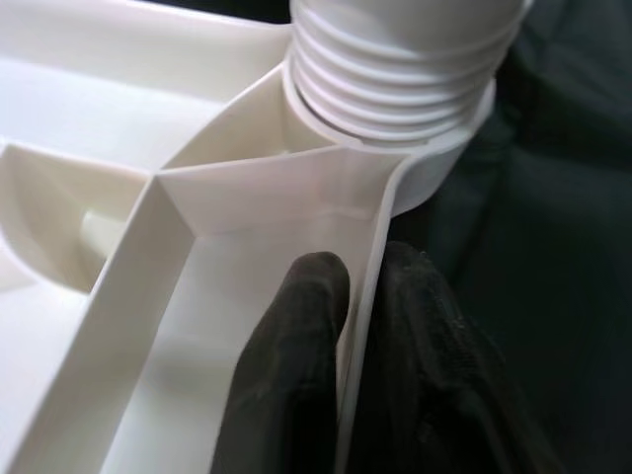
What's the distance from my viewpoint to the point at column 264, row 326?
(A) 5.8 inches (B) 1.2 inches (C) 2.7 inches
C
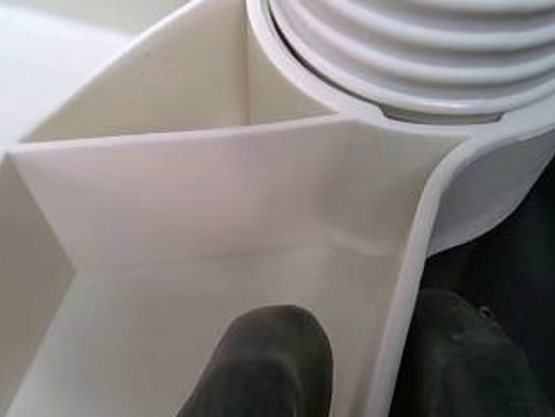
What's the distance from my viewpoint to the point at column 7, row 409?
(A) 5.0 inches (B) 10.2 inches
A
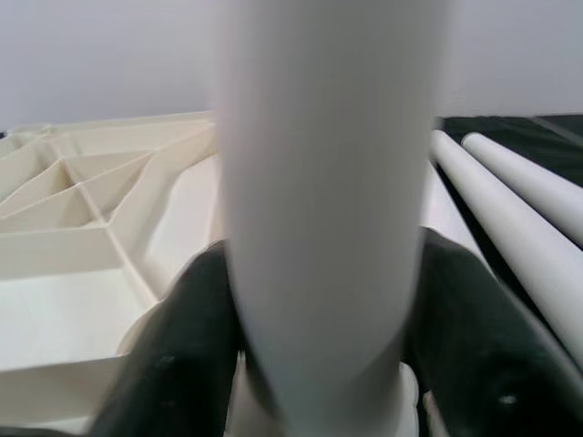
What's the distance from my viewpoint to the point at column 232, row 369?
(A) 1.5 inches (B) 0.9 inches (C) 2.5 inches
C
